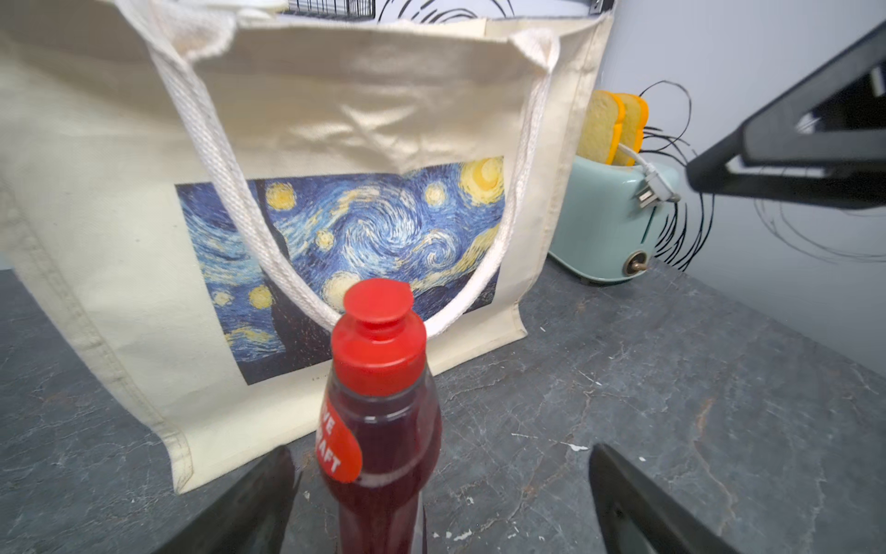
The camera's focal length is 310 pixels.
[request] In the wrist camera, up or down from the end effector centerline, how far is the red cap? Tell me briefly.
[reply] 3.6 cm up.
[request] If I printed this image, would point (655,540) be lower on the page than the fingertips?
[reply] Yes.
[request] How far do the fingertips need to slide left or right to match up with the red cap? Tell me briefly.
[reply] Something like 1.7 cm left.
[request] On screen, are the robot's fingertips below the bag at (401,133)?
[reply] Yes.
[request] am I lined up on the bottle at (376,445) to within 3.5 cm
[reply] yes
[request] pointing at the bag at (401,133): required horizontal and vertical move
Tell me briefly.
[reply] 2.5 cm left and 7.7 cm up should do it.
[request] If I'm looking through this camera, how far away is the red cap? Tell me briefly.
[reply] It's roughly 8.7 cm from the lens.
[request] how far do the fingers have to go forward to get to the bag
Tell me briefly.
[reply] Around 15.5 cm to go.
